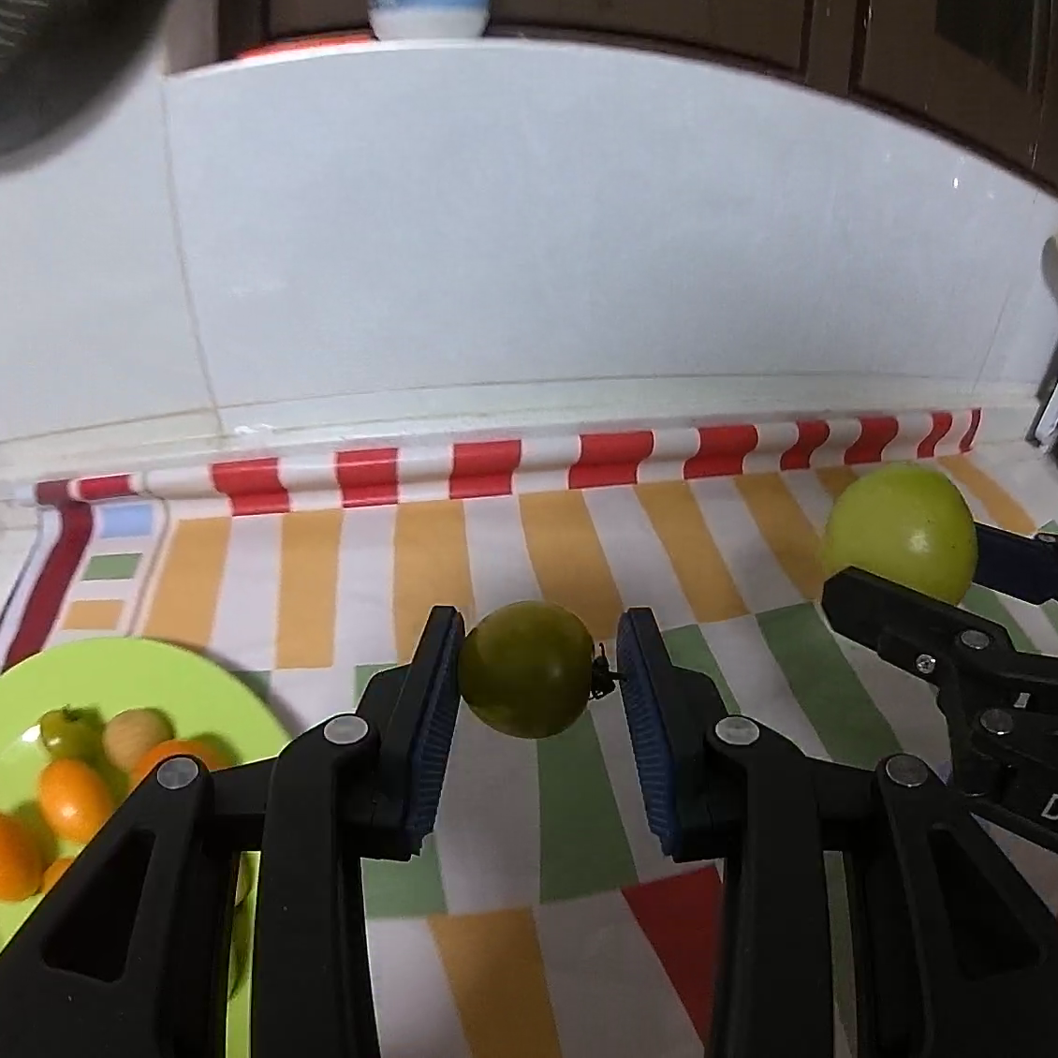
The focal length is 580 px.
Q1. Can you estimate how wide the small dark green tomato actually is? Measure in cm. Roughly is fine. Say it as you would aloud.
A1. Three centimetres.

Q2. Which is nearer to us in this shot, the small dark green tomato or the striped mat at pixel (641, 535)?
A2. The small dark green tomato.

